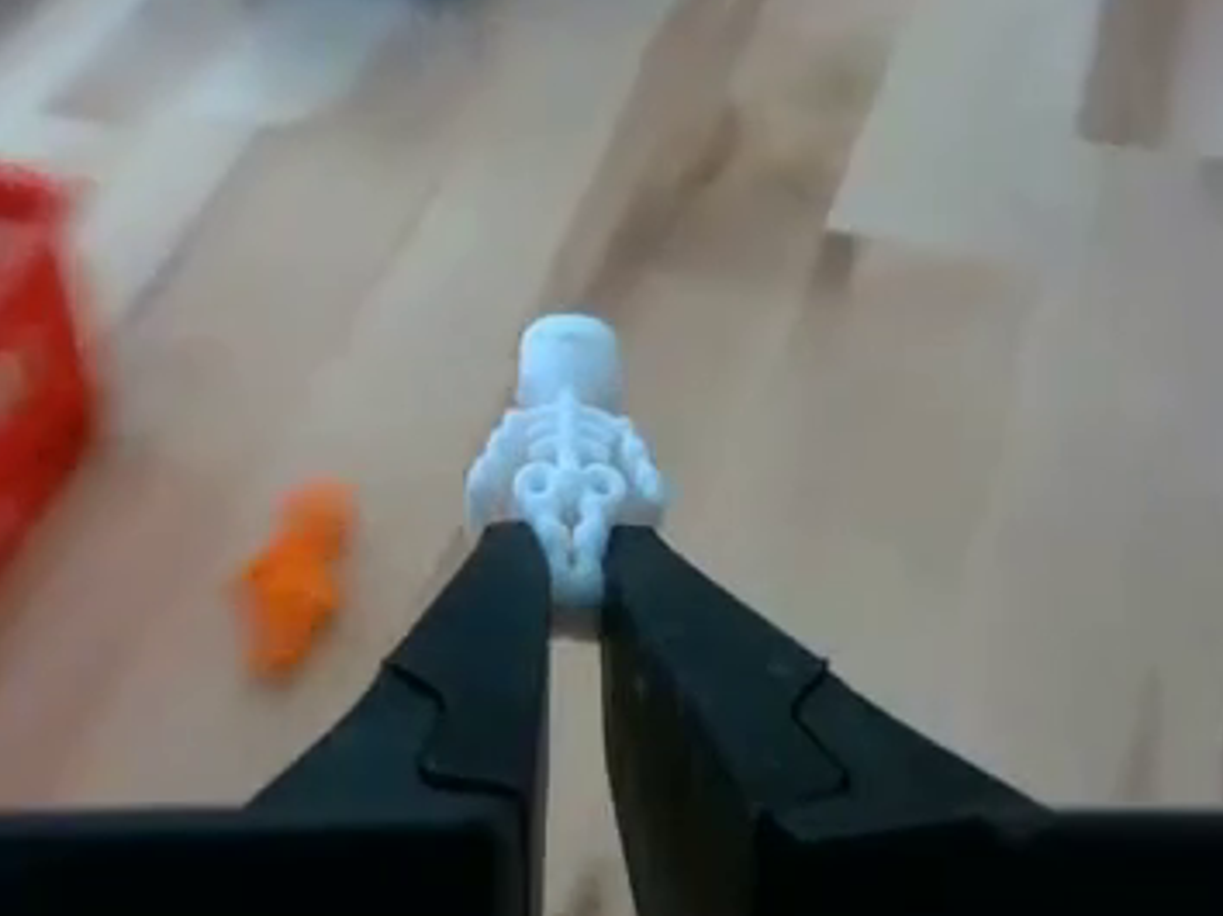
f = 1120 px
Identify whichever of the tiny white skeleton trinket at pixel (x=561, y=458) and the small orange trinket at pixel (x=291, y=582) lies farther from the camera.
small orange trinket
